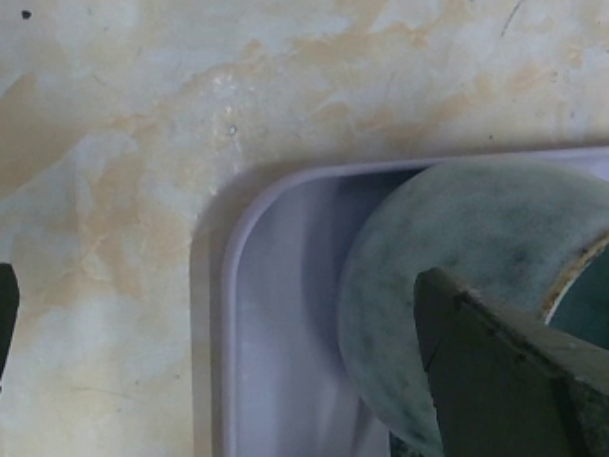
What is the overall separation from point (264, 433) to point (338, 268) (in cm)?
6.2

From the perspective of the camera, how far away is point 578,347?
0.345ft

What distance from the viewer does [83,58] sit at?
188mm

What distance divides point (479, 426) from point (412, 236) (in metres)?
0.084

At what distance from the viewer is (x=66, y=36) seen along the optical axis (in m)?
0.184

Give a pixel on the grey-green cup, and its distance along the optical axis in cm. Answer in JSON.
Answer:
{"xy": [484, 268], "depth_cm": 17.7}

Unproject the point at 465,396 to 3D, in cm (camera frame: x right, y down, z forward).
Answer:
(2.7, 2.9, 12.5)

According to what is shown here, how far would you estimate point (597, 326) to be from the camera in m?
0.236

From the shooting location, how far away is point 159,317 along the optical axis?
0.705 feet

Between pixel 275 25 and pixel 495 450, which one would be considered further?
pixel 275 25

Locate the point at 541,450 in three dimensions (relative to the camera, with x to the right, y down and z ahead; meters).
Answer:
(0.031, 0.030, 0.097)

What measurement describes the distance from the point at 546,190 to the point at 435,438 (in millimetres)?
72

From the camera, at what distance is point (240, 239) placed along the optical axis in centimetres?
21.4

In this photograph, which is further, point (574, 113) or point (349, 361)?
point (574, 113)

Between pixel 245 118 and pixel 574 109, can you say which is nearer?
pixel 245 118

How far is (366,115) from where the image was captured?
9.37 inches

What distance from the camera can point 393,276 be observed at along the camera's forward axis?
19.6 centimetres

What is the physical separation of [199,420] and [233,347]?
0.028m
